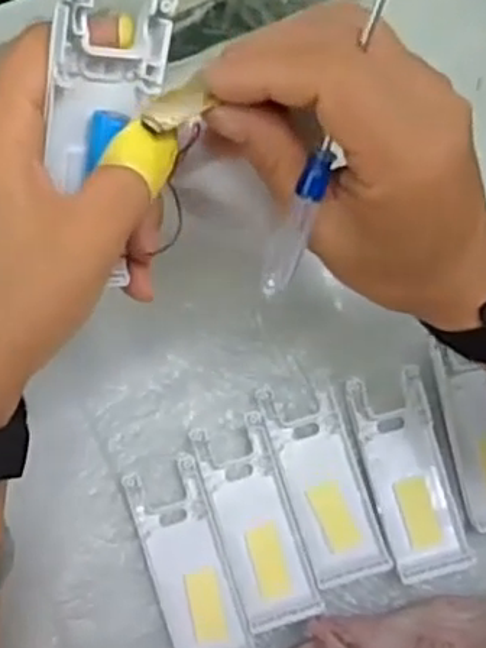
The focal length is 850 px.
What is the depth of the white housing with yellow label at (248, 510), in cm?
43.1
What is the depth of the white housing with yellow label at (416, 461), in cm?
43.6
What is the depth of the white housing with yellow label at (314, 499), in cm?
43.9
